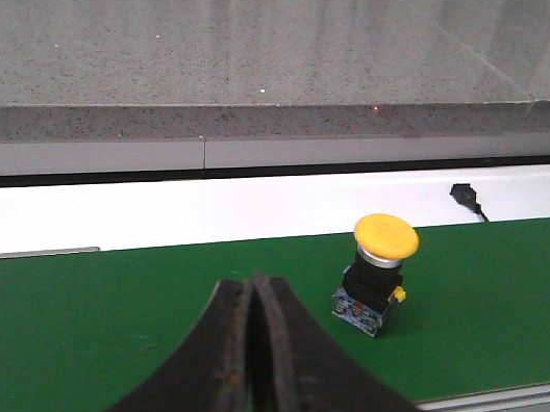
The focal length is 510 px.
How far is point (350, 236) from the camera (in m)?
0.42
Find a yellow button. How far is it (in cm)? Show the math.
Pixel: (385, 235)
Edge pixels: (358, 222), (416, 251)
Size in the image = sqrt((416 - 358)**2 + (251 - 222)**2) = 65 px
True size ~ 3.8 cm
Depth = focal length * true size / size in the image = 510 * 3.8 / 65 = 29.8 cm
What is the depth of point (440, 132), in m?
0.60
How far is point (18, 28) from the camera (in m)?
0.65
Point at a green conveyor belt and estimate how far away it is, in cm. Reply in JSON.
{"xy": [71, 329], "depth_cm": 32.9}
